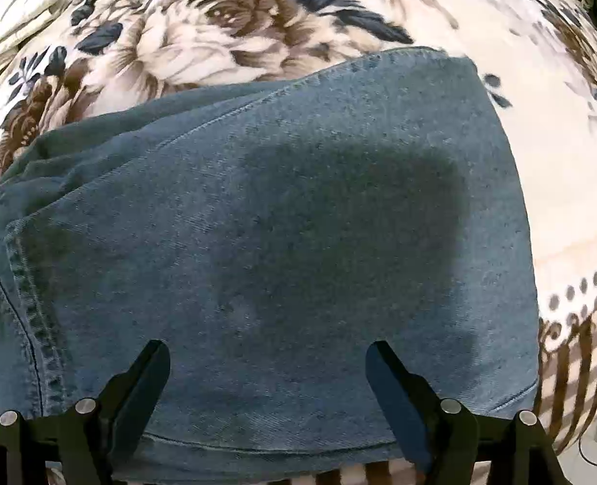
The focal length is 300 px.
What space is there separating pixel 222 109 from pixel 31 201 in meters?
0.140

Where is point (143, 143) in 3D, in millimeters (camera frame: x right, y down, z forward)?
(-87, -59, 148)

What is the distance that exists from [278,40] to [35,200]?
0.650 feet

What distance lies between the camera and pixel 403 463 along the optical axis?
0.142 metres

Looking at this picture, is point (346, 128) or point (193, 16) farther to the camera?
point (193, 16)

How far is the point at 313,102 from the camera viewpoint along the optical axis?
0.403ft

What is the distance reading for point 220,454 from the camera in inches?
4.89

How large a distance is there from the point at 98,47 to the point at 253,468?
34.9 cm

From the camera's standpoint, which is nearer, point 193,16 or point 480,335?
point 480,335

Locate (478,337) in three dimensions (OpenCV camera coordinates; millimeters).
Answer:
(91, 45, 123)

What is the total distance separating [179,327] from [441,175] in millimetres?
143

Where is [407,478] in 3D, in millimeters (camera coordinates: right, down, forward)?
(77, 151, 140)

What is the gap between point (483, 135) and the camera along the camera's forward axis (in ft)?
0.390

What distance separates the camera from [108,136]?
15.8 cm

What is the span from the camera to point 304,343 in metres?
0.128

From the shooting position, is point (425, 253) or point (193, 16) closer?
point (425, 253)

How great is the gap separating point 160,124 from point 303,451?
19.7 cm

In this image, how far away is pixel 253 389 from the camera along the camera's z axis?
128 millimetres

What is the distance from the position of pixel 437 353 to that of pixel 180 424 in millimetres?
136

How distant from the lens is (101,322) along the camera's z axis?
13.5 cm

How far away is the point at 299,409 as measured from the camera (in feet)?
0.415
